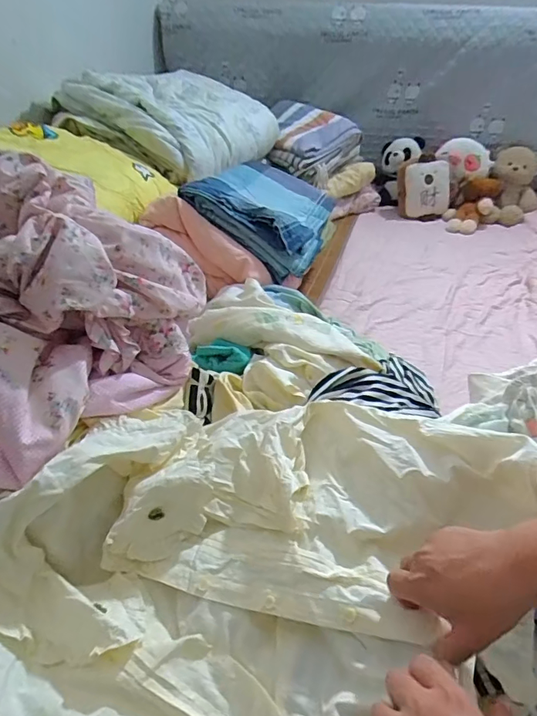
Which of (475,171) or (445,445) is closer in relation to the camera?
(445,445)

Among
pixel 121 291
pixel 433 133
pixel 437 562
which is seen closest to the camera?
pixel 437 562

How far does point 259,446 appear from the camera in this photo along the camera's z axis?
57.9cm

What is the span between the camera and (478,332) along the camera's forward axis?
102.1 cm

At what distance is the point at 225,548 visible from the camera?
52.1 cm

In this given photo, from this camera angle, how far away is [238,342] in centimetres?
78.0

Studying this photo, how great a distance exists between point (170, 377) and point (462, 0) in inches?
64.42

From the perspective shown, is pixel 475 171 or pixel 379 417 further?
pixel 475 171

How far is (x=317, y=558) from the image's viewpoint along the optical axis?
47.0 centimetres

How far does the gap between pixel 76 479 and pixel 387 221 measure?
1.366 m

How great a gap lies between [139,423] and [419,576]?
35.0 centimetres

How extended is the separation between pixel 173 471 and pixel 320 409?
20.7 cm

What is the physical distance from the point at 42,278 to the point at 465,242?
4.309 feet

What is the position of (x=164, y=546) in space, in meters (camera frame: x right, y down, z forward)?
(-0.118, 0.215, 0.521)

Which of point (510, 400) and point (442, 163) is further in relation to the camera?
point (442, 163)

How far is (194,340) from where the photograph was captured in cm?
78.9

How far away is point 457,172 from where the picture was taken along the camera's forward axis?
1.531 m

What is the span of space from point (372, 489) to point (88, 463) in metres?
0.304

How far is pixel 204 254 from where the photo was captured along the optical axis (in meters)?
0.903

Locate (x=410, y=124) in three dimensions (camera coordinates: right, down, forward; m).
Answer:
(0.541, -0.892, 1.748)

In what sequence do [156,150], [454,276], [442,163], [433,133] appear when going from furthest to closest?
[433,133], [442,163], [454,276], [156,150]

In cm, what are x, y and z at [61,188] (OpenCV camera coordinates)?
(-26.5, -21.7, 58.6)

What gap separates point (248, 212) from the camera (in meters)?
0.901
